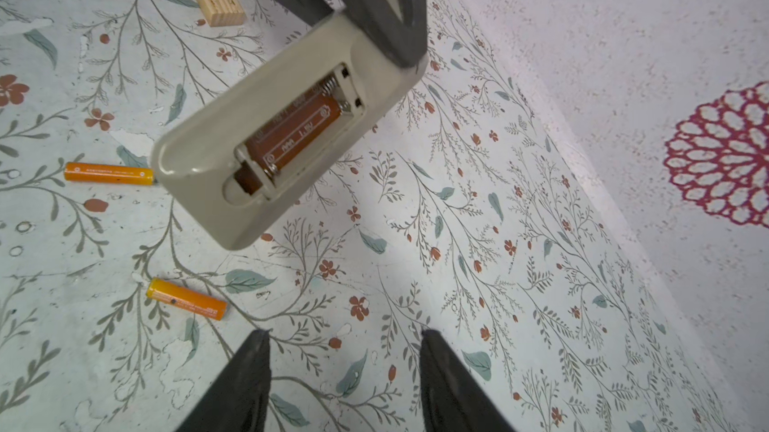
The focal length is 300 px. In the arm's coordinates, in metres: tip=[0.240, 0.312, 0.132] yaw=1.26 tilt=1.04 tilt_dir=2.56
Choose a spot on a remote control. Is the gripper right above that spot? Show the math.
Remote control: at (244, 146)
Going straight down, the gripper lands at: (263, 350)
Error right in the image ≈ -0.039 m
Error up in the image ≈ 0.055 m
Image right, in the arm's axes = (cos(yaw), sin(yaw)) = (cos(1.26), sin(1.26)) = (0.306, 0.952)
Image up, in the arm's axes = (-sin(yaw), cos(yaw)) = (-0.952, 0.306)
Move = error right × image right + error up × image up = -0.039 × (0.306, 0.952) + 0.055 × (-0.952, 0.306) = (-0.064, -0.020) m
Goal = tip + move = (0.240, 0.312) + (-0.064, -0.020) = (0.176, 0.292) m
Length of the move = √((-0.064)² + (-0.020)²) = 0.067 m
Lined up (within 0.02 m)? 0.067 ≥ 0.02, so no
